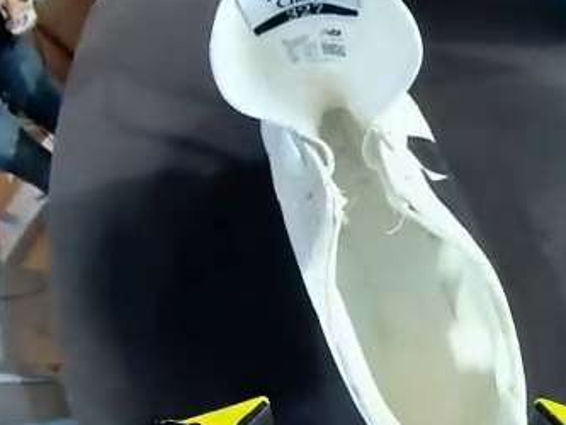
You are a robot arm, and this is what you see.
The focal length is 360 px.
What is the depth value of the point at column 213, row 274?
=> 26.2 centimeters.
What is the depth value of the point at column 560, row 67?
=> 23.7 centimeters.
What is the depth value of the point at column 116, row 357?
=> 27.0 centimeters.
What is the depth value of the point at column 174, row 63?
=> 36.4 centimeters.
